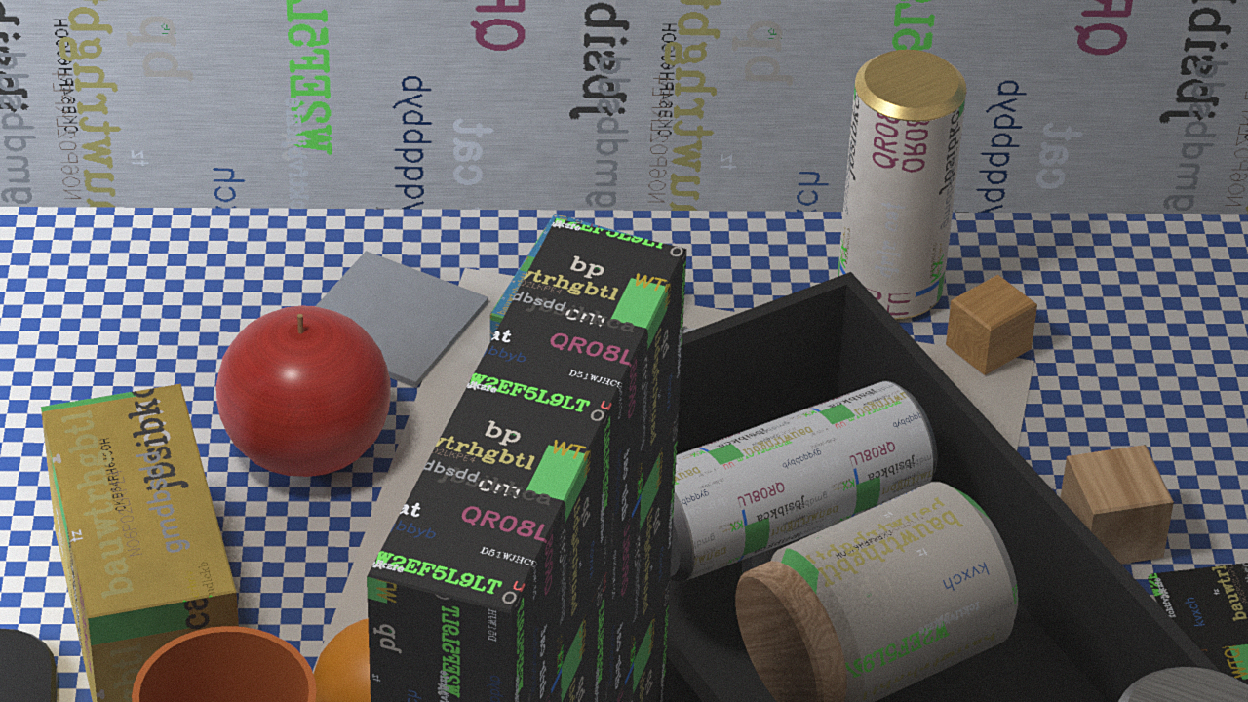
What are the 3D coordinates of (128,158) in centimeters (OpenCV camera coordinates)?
(-28.9, -11.2, 207.1)

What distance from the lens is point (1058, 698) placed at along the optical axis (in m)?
1.58

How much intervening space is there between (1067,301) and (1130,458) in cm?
15.6

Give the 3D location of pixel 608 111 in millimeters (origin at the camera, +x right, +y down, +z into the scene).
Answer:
(-9, -138, 2055)

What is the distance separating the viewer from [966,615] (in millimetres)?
1499

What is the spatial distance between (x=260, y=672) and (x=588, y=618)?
225mm

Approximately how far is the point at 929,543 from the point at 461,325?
1.104 ft

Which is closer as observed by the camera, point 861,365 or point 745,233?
point 861,365

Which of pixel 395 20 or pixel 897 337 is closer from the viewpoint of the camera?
pixel 897 337

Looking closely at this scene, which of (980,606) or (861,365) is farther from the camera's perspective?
(861,365)

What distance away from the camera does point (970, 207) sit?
211.1cm

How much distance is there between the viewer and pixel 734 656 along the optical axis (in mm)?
1589

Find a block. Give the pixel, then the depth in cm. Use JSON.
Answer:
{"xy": [1120, 500], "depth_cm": 161.9}

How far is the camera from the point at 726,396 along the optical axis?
1673 mm

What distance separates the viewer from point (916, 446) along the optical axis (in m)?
1.58

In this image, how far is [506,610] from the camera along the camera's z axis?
1192 mm

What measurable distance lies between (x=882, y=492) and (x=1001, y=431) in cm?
14.3

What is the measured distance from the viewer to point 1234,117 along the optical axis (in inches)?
81.45
